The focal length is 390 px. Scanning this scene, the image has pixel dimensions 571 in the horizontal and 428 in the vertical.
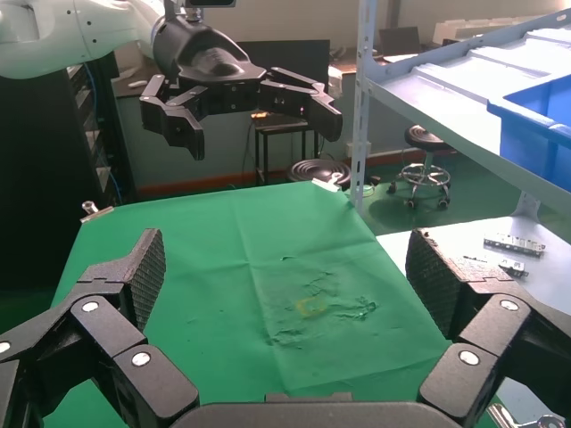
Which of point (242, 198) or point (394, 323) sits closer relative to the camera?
point (394, 323)

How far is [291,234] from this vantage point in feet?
2.524

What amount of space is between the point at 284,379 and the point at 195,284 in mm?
235

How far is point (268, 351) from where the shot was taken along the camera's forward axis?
21.15 inches

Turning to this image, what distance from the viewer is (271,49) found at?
1971 mm

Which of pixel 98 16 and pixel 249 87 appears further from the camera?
pixel 98 16

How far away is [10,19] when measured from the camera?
47.9 cm

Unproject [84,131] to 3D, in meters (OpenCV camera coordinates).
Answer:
(-0.831, -0.340, 1.559)

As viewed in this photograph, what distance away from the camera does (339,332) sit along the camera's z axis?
0.564 metres

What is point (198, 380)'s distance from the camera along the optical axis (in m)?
0.500

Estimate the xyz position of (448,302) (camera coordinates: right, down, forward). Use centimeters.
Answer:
(5.0, 2.8, 12.3)

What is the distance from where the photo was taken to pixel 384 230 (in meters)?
2.121

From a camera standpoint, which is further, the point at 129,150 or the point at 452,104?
the point at 129,150

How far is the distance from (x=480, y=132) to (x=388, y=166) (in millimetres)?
2306

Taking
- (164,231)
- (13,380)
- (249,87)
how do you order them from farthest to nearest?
1. (164,231)
2. (249,87)
3. (13,380)

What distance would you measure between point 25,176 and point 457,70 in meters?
1.642

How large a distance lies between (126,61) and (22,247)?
1181mm

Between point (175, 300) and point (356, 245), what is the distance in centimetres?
34.1

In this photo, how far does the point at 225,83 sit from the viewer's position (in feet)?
1.036

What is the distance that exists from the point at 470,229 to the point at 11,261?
74.34 inches

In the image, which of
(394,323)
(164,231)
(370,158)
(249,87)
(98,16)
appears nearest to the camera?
(249,87)

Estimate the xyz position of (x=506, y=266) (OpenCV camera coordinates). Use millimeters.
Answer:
(444, 106, 803)

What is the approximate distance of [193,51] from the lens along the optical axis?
1.145ft
